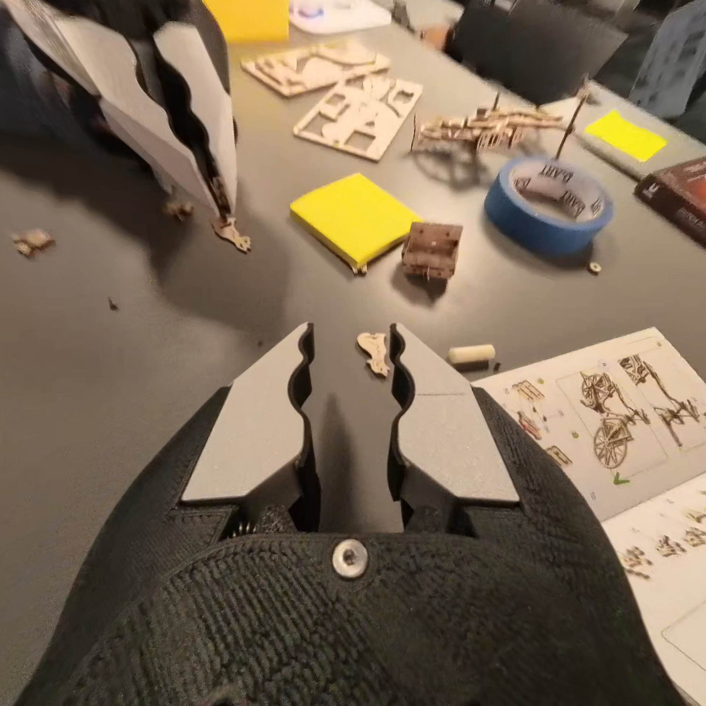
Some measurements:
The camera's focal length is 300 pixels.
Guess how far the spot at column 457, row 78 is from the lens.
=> 395 mm
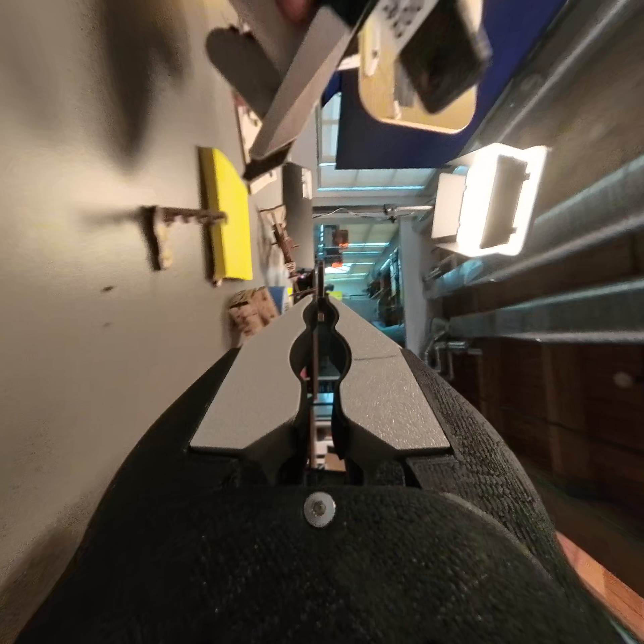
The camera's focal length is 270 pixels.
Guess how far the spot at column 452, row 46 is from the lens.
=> 170 mm
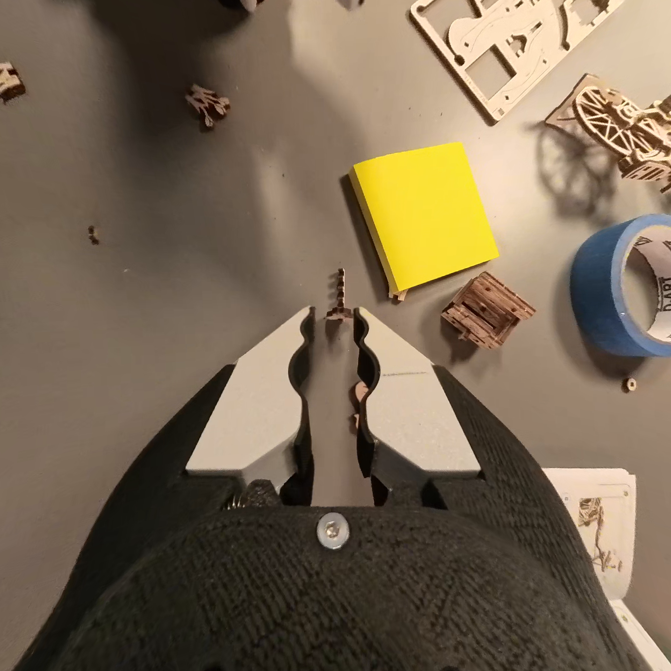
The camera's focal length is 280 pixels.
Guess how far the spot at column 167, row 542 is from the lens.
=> 49 mm
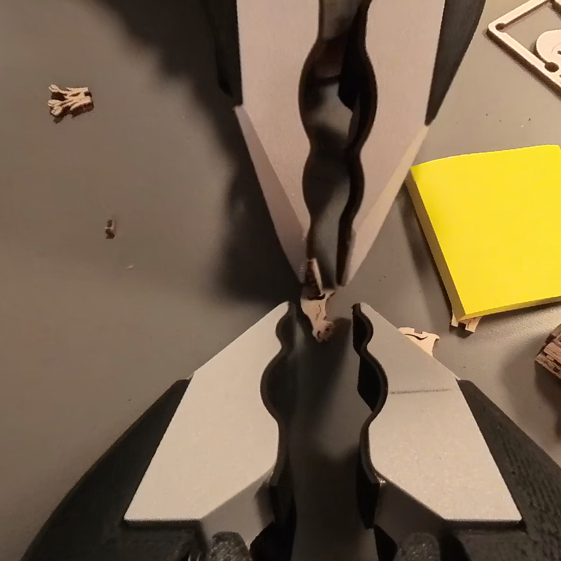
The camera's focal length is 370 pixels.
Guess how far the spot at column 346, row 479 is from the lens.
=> 126 mm
